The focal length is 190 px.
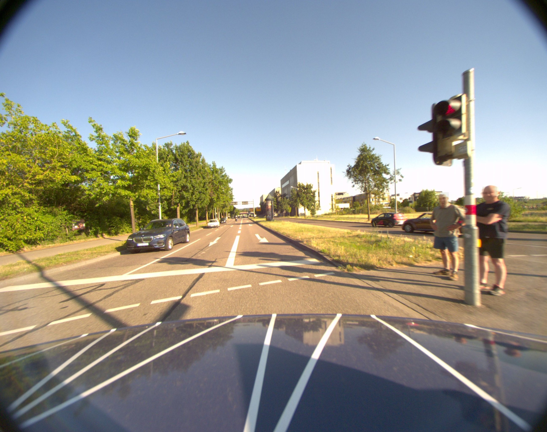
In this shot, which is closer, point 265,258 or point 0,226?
point 265,258

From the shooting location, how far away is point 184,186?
2288 cm

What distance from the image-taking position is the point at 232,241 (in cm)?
1305

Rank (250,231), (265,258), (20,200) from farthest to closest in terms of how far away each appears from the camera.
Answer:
(250,231) → (20,200) → (265,258)

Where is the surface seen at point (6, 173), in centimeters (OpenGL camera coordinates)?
(-1513, 253, -1084)

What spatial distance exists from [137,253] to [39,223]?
6.68 m

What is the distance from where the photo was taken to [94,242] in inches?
608

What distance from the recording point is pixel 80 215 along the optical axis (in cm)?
1614

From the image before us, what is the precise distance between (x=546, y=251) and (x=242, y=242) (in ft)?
40.8

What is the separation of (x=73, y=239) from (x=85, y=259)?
8.36m

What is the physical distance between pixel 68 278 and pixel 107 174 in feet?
33.5

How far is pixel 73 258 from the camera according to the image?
32.0 feet

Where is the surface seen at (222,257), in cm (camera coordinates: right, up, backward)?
(-221, -167, -815)

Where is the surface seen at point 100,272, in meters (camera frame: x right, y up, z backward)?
(-6.29, -1.96, -6.95)

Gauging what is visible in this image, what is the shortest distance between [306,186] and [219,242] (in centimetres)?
4522

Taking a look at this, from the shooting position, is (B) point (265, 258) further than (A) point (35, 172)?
No

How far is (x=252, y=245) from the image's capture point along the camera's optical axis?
10.9 meters

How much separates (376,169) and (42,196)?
33.5 metres

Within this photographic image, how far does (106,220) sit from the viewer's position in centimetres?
1818

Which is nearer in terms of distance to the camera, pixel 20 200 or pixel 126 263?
pixel 126 263

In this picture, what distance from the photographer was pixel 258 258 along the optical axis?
7.48 metres

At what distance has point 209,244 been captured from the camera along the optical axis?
12505mm

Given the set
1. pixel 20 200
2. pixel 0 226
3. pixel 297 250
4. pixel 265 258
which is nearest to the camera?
pixel 265 258
